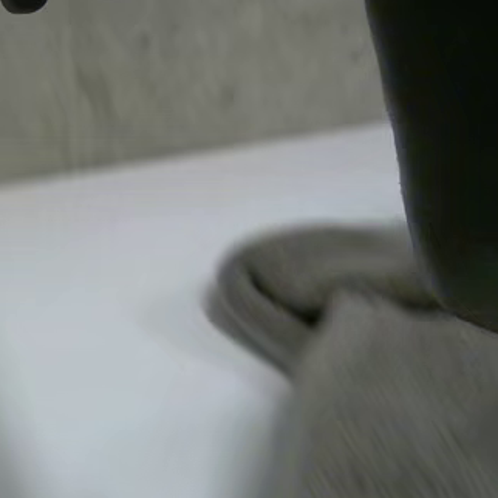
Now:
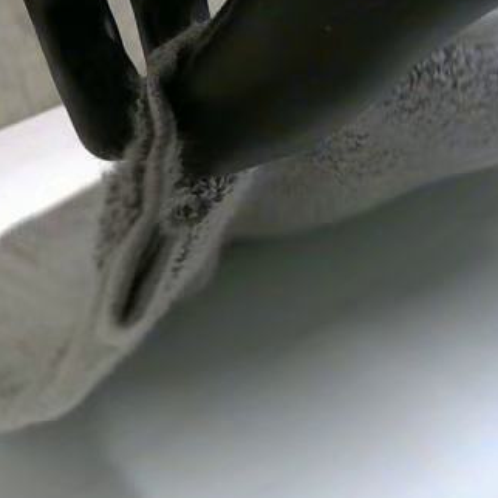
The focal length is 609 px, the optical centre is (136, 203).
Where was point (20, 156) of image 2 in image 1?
[37, 218]
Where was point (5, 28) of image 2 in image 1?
[60, 79]
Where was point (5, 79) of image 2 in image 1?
[48, 129]
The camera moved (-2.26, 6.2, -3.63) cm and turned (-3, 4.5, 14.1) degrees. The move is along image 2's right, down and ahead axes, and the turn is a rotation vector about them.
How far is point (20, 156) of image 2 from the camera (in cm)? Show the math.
In image 1: (37, 218)
Lens distortion: small
Without the rotation = (37, 218) rotated by (3, -4.5, -14.1) degrees = (-9, 216)
Parallax in y = 216 - 156 = 60 px
Pixels from centre = 216 - 203 = 13 px
Depth = (focal length * move down - pixels from centre * move ahead) / parallax = (609 * 6.2 - 13 * (-3.63)) / 60 = (3775.8 - (-47.19)) / 60 = 3822.99 / 60 = 63.7 cm
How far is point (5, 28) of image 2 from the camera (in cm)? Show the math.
In image 1: (60, 79)
Lens distortion: small
Without the rotation = (60, 79) rotated by (3, -4.5, -14.1) degrees = (-23, 73)
Parallax in y = 73 - 28 = 45 px
Pixels from centre = 73 - 203 = -130 px
Depth = (focal length * move down - pixels from centre * move ahead) / parallax = (609 * 6.2 - (-130) * (-3.63)) / 45 = (3775.8 - 471.9) / 45 = 3303.9 / 45 = 73.4 cm
